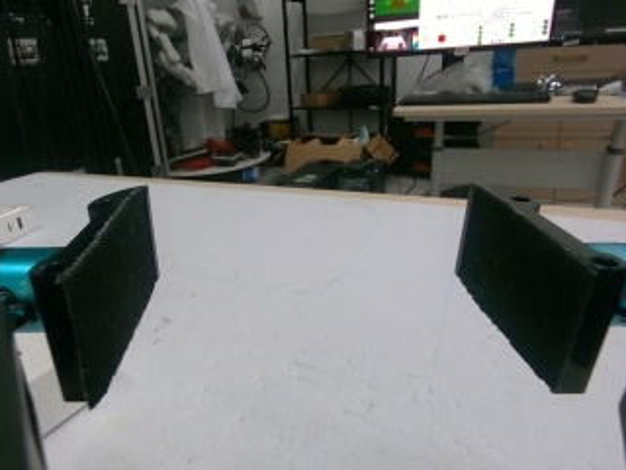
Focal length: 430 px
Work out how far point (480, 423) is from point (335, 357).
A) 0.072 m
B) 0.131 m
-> A
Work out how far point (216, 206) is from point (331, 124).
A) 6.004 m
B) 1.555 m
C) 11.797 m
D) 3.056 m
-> D
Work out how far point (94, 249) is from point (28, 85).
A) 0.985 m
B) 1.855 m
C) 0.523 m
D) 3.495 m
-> B
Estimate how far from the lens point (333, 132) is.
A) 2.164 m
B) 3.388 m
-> B
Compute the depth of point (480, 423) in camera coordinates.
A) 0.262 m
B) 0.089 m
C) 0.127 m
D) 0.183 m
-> D
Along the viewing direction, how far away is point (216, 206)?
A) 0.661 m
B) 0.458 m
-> B
